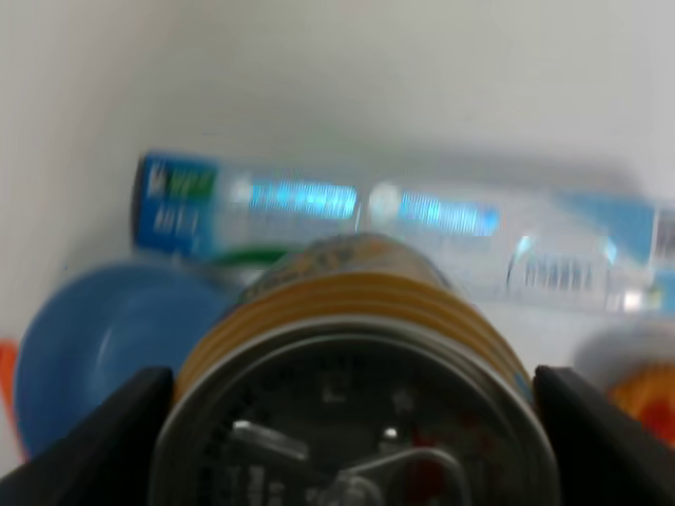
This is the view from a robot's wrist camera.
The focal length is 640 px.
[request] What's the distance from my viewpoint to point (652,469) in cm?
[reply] 8.4
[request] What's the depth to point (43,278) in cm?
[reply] 32.5
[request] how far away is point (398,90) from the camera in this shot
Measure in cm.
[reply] 31.5
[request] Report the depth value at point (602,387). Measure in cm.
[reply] 29.0
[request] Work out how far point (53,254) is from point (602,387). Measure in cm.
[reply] 27.0
